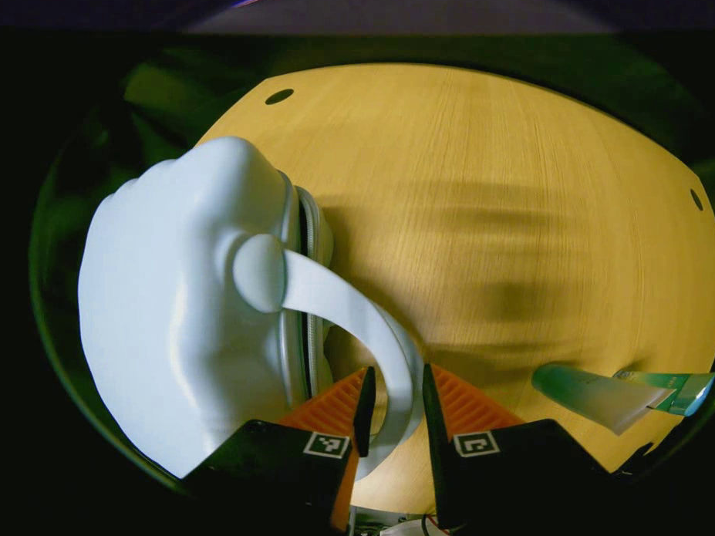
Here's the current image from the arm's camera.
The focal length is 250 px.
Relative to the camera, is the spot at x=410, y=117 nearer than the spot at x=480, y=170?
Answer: Nope
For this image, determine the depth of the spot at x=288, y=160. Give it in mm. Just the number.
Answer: 267
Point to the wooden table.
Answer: x=506, y=181
